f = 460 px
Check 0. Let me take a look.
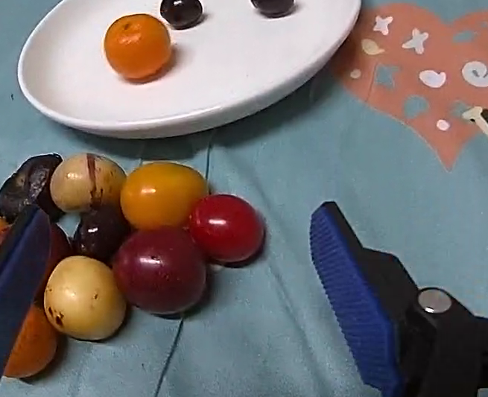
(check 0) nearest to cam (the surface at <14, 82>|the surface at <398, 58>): the surface at <398, 58>
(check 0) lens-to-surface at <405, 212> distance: 8 inches
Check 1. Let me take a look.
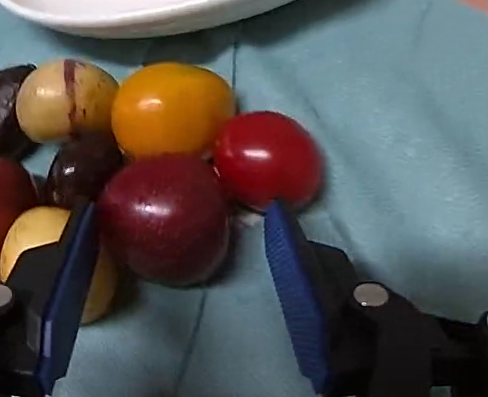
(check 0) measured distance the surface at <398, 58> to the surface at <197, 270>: 7 inches
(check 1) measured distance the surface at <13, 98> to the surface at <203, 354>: 5 inches
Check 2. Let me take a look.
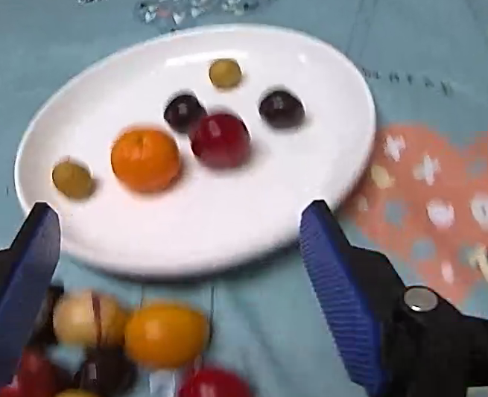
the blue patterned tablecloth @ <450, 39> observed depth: 14 inches
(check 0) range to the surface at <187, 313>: 8 inches
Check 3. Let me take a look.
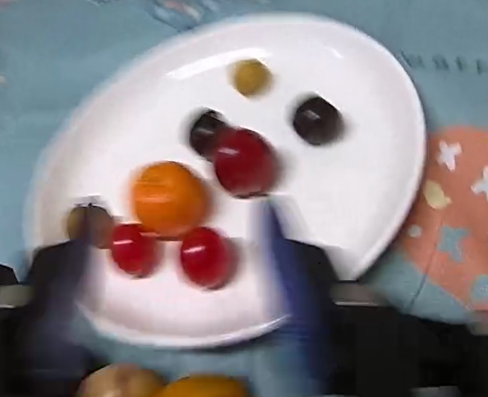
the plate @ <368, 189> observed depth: 10 inches
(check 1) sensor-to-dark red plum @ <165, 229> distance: 4 inches
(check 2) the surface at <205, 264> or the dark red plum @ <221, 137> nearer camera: the surface at <205, 264>
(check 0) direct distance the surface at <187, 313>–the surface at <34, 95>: 7 inches
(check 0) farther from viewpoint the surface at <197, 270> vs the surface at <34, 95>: the surface at <34, 95>
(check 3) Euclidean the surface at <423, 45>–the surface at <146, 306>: 10 inches
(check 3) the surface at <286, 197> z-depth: 11 inches
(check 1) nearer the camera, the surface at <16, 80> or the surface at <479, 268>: the surface at <479, 268>
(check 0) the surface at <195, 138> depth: 10 inches
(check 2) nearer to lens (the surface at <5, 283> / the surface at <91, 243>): the surface at <5, 283>
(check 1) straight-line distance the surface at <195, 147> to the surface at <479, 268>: 4 inches
